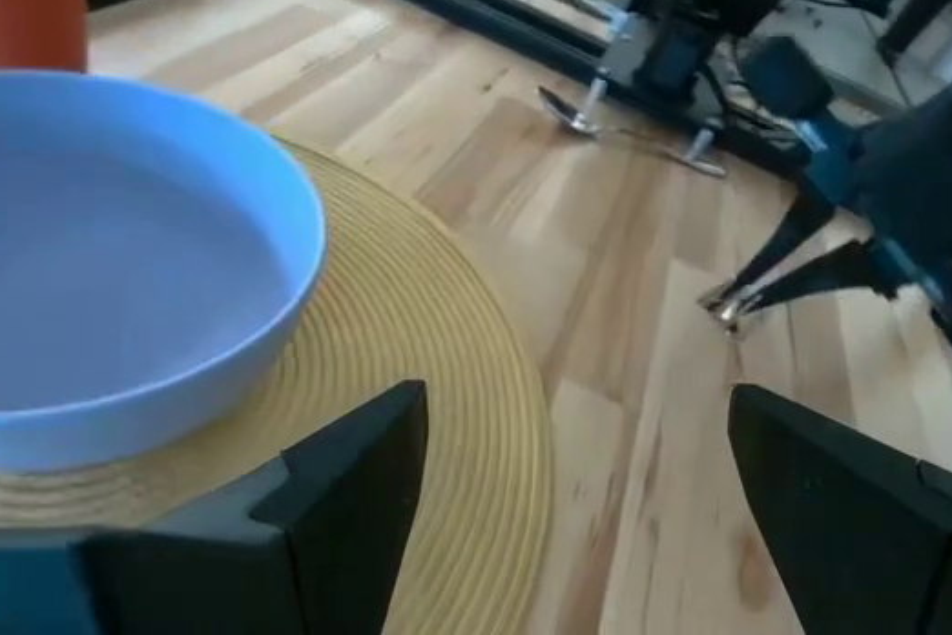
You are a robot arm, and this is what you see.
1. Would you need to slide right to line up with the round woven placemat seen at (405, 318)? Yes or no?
No.
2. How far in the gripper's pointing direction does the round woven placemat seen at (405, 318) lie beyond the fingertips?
The round woven placemat seen at (405, 318): 18.0 centimeters.
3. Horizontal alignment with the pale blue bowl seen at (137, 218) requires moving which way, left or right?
My answer: left.
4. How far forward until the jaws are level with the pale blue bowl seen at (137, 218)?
Roughly 14.5 centimeters ahead of the tips.
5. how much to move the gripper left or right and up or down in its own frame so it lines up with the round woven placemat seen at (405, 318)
Move 7.6 centimeters to the left and 4.8 centimeters down.
